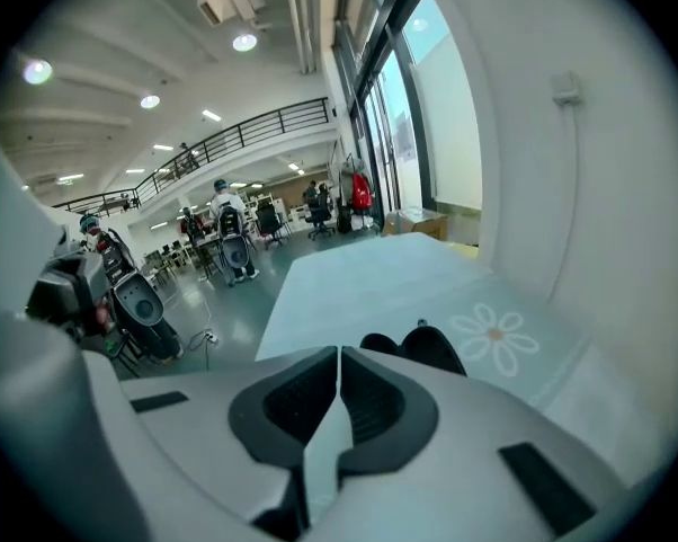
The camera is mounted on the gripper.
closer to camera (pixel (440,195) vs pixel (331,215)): pixel (440,195)
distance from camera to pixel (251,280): 2.52 metres
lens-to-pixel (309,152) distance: 3.96 metres
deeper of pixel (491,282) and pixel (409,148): pixel (409,148)
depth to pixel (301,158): 4.08 metres
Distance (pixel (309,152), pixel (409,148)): 3.53 metres
